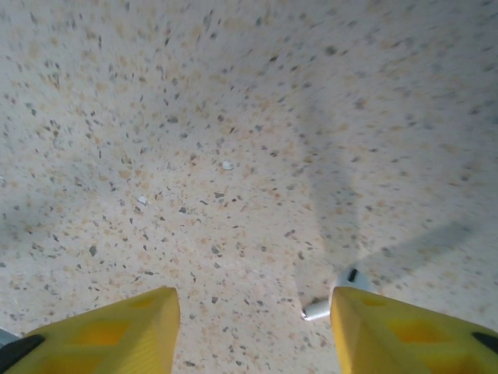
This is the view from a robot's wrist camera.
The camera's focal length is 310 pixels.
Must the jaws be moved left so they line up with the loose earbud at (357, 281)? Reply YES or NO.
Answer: NO
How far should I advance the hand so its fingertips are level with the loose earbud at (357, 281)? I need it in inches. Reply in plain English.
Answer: Depth-wise, along the approach, the loose earbud at (357, 281) lies in front of the fingers by 1.4 inches.
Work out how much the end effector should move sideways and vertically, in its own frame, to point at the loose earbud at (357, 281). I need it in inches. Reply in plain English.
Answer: To line the gripper up with the loose earbud at (357, 281) in its own frame, it should move 1.8 inches to the right and 0.9 inches down.
